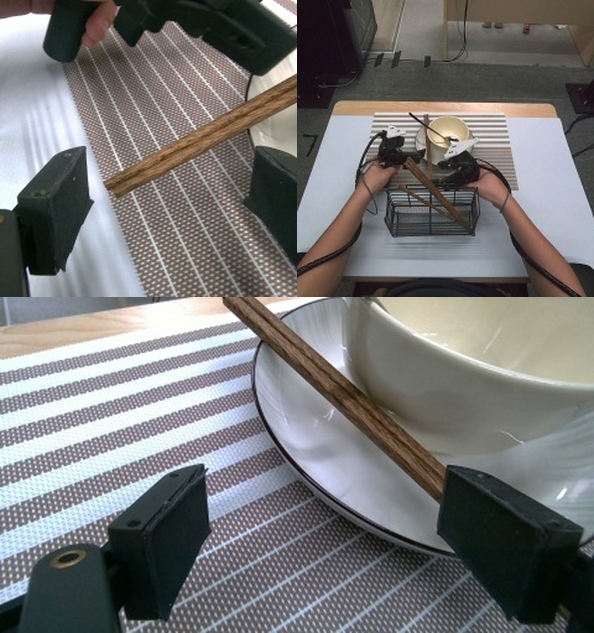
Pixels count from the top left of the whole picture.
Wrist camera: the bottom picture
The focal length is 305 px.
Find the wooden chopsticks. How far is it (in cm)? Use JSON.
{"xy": [351, 403], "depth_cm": 13.5}
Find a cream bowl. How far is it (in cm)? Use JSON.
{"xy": [483, 374], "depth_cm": 8.9}
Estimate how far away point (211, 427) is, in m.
0.160
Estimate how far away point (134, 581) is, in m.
0.066
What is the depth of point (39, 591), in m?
0.053
